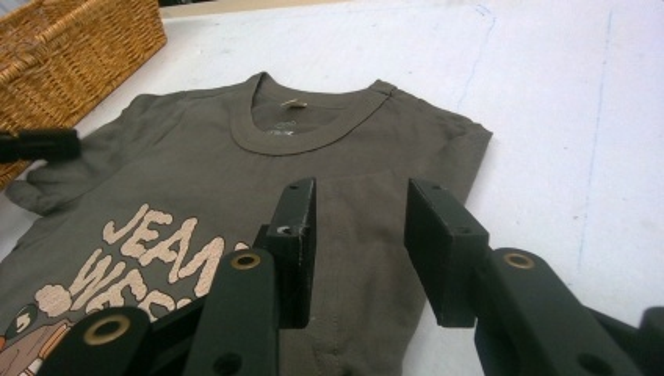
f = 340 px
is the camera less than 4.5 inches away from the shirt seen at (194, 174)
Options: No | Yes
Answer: No
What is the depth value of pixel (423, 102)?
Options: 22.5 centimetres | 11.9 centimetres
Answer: 22.5 centimetres
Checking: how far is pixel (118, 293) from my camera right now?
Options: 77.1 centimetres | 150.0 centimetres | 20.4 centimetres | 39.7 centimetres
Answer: 20.4 centimetres
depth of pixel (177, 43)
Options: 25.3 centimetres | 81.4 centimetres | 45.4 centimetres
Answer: 45.4 centimetres
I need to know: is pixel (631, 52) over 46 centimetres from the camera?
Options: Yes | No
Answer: No
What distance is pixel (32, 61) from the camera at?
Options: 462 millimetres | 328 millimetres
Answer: 328 millimetres
